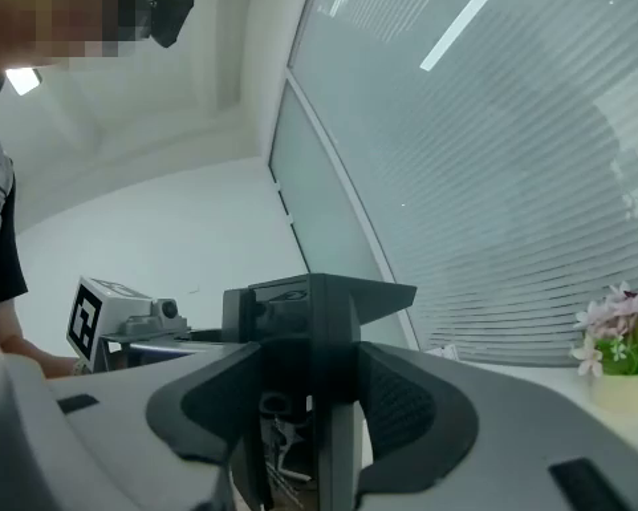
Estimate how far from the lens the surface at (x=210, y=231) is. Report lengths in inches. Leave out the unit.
60.4
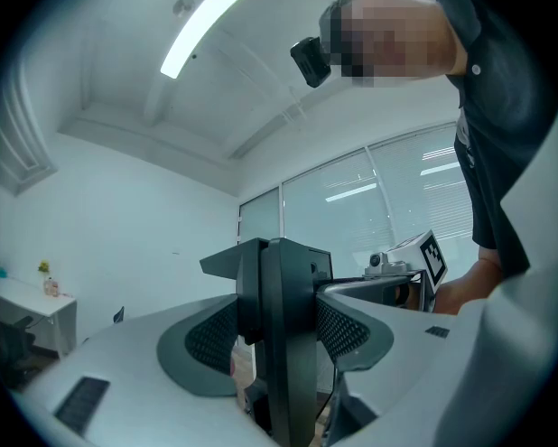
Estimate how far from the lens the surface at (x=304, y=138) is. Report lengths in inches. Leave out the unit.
69.2
